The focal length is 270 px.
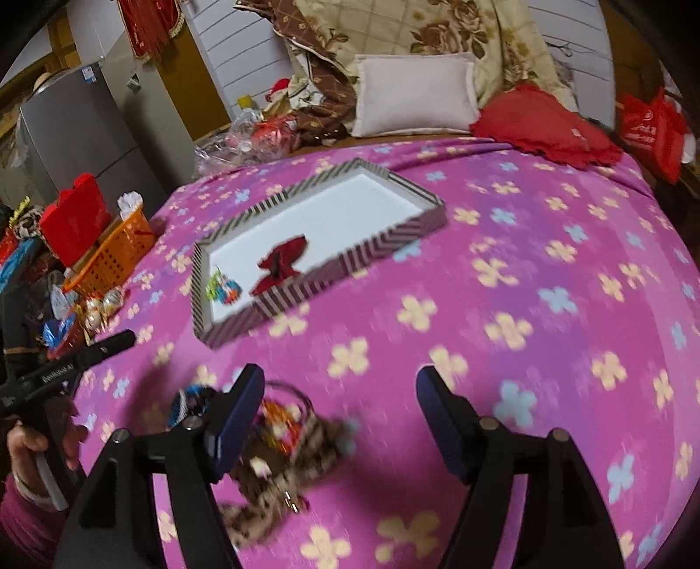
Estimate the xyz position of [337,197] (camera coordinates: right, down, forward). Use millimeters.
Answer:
(0, -168, 421)

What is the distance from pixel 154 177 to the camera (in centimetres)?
116.4

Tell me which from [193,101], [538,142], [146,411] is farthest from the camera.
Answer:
[193,101]

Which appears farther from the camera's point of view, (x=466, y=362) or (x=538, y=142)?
(x=538, y=142)

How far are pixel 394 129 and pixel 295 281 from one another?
68.3 cm

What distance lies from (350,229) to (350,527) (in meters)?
0.338

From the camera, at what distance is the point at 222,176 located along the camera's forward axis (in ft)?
2.585

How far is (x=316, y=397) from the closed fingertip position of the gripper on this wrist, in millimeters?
104

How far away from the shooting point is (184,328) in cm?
33.3

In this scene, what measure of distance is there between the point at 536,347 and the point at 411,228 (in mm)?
185

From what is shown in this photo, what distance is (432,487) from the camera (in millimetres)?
146

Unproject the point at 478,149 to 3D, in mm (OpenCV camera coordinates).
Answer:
(283, -302, 423)

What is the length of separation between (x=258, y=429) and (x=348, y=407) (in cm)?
7.6

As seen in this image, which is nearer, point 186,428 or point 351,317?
point 186,428

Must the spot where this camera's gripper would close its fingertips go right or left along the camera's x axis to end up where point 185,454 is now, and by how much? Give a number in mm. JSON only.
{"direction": "left", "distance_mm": 45}

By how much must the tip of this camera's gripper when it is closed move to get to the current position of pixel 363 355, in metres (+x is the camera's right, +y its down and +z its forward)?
(0.022, 0.013, 0.104)

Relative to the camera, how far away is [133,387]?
288 mm

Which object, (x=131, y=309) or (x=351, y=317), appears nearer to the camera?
(x=351, y=317)

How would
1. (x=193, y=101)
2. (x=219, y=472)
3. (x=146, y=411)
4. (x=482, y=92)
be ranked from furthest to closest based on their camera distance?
(x=193, y=101) → (x=482, y=92) → (x=146, y=411) → (x=219, y=472)

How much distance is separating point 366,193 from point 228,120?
45.36 inches

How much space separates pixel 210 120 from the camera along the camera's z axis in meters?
1.060

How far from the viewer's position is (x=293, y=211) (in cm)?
43.6

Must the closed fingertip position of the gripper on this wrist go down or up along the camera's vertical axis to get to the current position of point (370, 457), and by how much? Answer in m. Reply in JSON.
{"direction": "down", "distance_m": 0.081}

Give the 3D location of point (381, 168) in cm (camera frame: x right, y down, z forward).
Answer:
(6.8, -20.5, 38.2)

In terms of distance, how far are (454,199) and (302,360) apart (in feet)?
1.004

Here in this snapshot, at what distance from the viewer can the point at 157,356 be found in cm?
31.2

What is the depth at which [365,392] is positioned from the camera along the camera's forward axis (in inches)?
8.31
